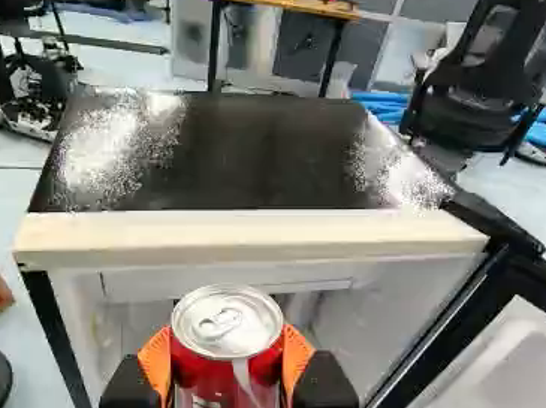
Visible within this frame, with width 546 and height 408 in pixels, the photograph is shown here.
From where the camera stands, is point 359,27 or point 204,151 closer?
point 204,151

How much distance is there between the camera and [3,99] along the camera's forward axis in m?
2.087

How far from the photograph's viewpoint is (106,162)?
37.4 cm

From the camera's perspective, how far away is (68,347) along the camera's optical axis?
0.312m

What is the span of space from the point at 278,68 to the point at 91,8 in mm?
3181

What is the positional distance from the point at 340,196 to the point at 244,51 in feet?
10.247

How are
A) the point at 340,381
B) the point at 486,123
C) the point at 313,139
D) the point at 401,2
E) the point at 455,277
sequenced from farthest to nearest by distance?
1. the point at 401,2
2. the point at 486,123
3. the point at 313,139
4. the point at 455,277
5. the point at 340,381

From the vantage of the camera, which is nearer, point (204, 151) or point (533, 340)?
point (533, 340)

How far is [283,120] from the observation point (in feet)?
1.838

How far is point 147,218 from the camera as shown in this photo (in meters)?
0.303

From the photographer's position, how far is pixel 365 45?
3.219 metres

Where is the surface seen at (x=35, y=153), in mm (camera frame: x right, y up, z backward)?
(-1297, 286, -1888)

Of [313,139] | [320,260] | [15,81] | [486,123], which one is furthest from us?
[15,81]

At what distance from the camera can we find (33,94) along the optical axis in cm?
209.0

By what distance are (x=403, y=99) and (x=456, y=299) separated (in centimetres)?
309.2

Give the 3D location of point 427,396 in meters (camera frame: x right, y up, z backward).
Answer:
(0.187, -0.232, -0.418)

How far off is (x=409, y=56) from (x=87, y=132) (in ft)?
10.757

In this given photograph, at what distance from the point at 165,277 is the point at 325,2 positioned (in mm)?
2917

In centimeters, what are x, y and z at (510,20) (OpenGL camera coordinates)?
(92.2, 70.0, -169.8)

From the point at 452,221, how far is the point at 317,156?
17.1 cm

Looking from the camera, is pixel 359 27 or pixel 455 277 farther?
pixel 359 27

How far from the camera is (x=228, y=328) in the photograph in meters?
0.167

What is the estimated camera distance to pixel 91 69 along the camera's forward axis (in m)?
3.226
